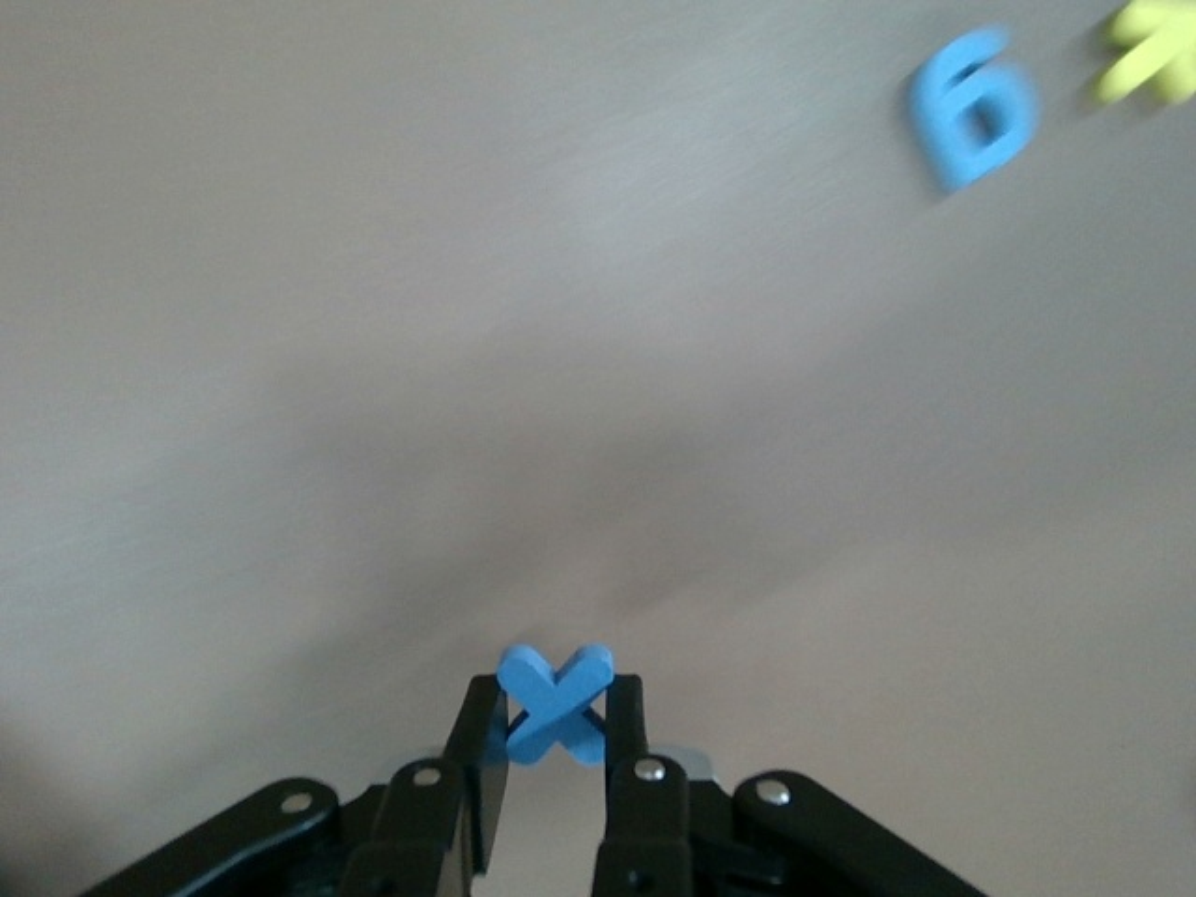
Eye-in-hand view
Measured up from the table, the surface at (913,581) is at 0.0 centimetres.
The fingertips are 4.3 centimetres off the table.
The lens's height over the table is 19.4 centimetres.
